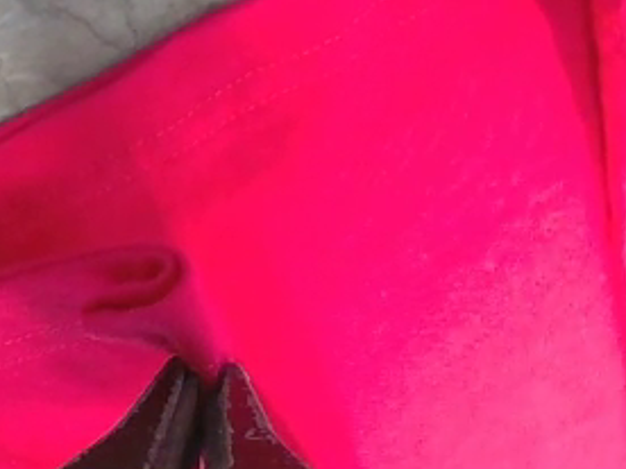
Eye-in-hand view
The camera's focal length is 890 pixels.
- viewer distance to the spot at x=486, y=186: 205 mm
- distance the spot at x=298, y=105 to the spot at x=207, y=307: 51 mm
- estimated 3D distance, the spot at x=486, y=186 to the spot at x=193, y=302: 71 mm
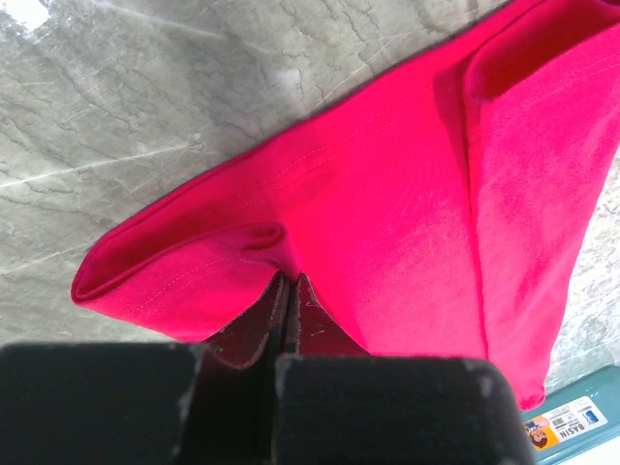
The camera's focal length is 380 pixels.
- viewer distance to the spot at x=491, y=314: 324 mm
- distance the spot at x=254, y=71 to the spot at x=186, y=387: 118 mm
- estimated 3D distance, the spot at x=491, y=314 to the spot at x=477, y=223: 142 mm
